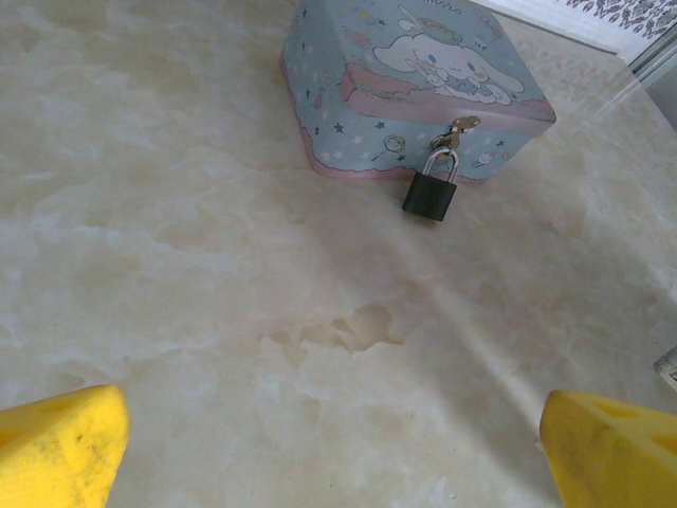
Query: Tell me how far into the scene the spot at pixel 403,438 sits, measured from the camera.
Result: 21.8 cm
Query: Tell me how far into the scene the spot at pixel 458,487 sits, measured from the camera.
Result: 21.7 cm
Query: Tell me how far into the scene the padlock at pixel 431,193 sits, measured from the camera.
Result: 28.8 cm
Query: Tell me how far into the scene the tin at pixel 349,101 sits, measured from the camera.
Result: 23.5 cm
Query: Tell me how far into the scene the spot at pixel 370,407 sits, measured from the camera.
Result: 21.9 cm
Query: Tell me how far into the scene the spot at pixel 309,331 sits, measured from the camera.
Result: 22.7 cm
